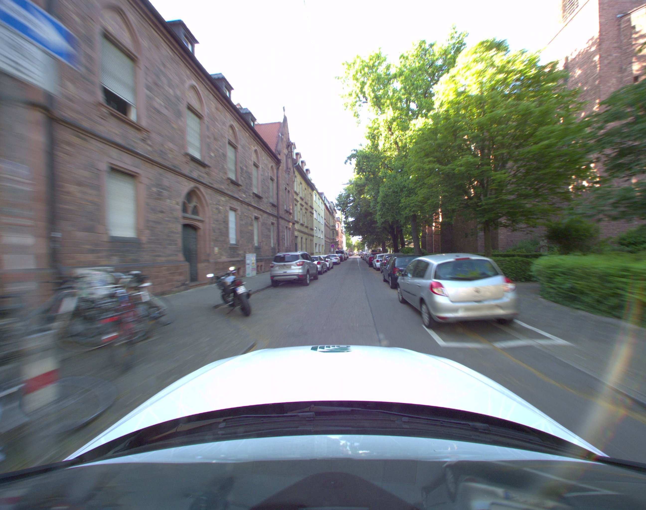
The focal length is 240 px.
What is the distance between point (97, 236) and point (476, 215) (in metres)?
14.7

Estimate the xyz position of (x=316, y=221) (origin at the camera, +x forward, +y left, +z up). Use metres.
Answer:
(40.68, 1.88, 5.31)

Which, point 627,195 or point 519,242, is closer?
point 627,195

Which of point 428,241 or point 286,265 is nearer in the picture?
point 286,265

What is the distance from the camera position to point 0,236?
488 centimetres

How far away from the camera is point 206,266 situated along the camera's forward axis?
36.8ft

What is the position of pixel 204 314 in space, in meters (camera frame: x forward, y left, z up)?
(6.27, 3.19, -1.57)

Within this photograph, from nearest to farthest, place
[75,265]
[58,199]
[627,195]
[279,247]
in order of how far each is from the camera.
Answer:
[58,199] < [75,265] < [627,195] < [279,247]

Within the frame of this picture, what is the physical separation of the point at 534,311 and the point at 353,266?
20.8 metres

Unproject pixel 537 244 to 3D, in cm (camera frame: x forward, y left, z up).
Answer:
(2134, -1857, 79)

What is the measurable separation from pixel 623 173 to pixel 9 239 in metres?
16.1

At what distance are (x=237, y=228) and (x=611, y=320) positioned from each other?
14.7 m

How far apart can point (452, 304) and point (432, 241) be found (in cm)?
5629

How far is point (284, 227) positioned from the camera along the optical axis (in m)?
22.3

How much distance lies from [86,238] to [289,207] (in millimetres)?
19076

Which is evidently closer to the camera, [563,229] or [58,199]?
[58,199]

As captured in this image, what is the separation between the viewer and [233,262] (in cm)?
1327

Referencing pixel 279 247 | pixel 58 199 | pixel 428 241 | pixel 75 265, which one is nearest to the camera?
pixel 58 199

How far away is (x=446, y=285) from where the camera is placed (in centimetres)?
466

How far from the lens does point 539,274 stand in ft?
23.2

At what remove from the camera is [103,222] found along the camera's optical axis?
260 inches

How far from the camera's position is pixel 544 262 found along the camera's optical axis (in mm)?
6722

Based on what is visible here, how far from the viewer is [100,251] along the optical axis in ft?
21.3
